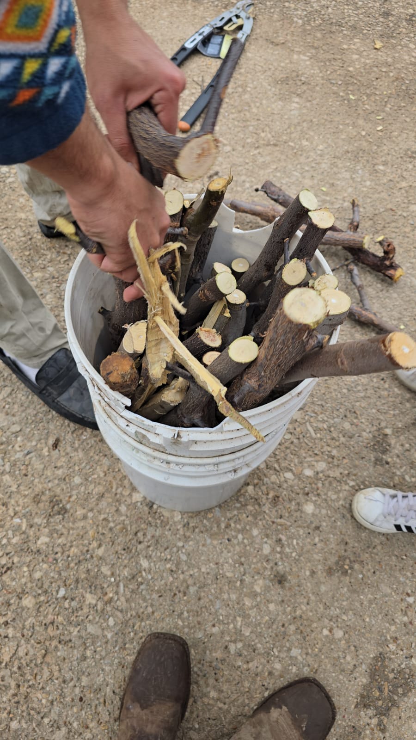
[request] Now find how far the cut branch near (279, 347) is from the split wood shard near (155, 309).
[A] 16.3 cm [B] 10.9 cm
[reply] A
[request] Please identify which of the cut branch near (279, 347) and the split wood shard near (155, 309) is nearest the camera.
[A] the cut branch [B] the split wood shard
[reply] A
[request] What is the depth value of the point at (141, 563)?
[A] 84.3 cm [B] 162.8 cm
[reply] A
[request] hey which is further back, the point at (91, 577) or the point at (154, 83)
[A] the point at (154, 83) [B] the point at (91, 577)
[reply] B
[request] the point at (19, 325) further than 35 cm from cam
[A] Yes [B] No
[reply] A
